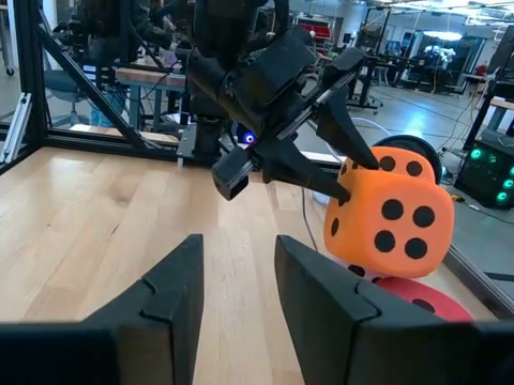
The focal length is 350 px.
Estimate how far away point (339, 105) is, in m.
0.31
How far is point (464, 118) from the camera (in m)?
4.33
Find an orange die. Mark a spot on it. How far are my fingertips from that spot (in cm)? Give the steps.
Where the fingertips would meet: at (244, 250), depth ≈ 10.9 cm
Orange die: at (388, 228), depth ≈ 30.4 cm
Forward = object depth − fingertip depth = 30.4 − 10.9 = 19.5 cm
Right of the fingertips ≈ 14.5 cm
Down from the fingertips ≈ 1.4 cm
Distance = √(forward² + right² + down²) = √(19.5² + 14.5² + 1.4²) = 24.3 cm
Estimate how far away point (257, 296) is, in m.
0.39
